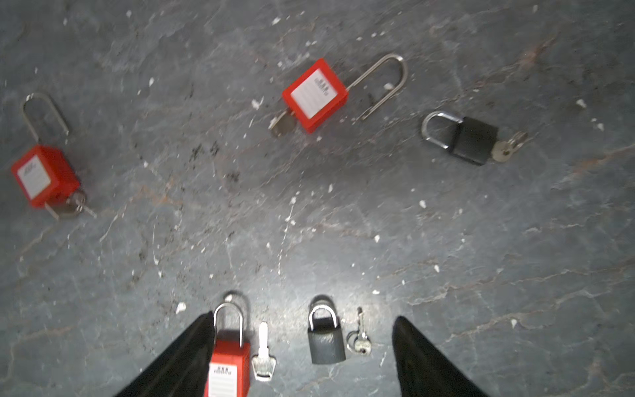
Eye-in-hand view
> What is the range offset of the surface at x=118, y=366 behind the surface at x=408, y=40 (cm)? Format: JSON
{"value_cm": 3.4}
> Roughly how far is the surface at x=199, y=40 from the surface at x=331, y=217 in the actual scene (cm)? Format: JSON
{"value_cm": 20.9}
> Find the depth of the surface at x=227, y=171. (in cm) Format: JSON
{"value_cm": 22.1}
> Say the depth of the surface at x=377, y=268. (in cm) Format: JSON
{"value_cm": 21.0}
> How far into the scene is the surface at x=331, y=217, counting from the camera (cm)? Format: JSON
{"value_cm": 21.3}
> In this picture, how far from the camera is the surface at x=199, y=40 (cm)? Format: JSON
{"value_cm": 22.1}
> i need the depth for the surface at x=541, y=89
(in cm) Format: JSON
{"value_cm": 19.4}
